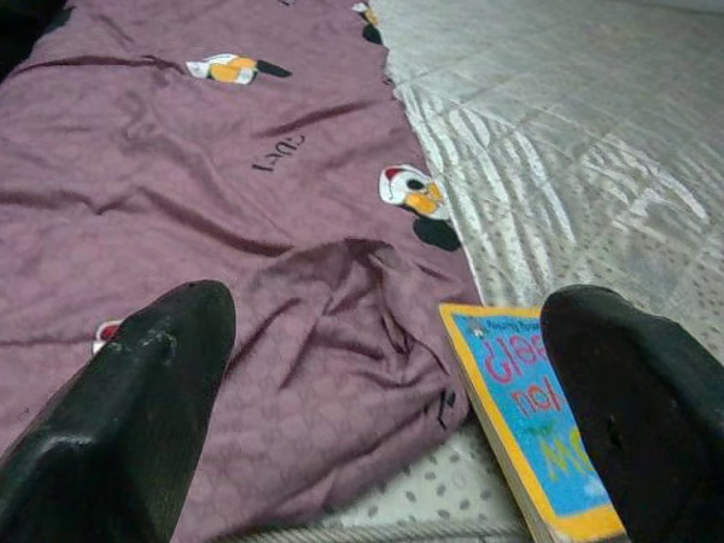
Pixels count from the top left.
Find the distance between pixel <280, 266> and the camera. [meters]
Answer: Close to 0.364 m.
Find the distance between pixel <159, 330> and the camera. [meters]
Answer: Close to 0.072 m.
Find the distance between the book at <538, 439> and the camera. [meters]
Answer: Close to 0.333 m.
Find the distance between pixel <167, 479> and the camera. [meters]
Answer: Close to 0.068 m.
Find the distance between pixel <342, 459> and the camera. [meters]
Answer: Close to 0.284 m.
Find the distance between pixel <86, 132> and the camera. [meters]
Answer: Close to 0.507 m.
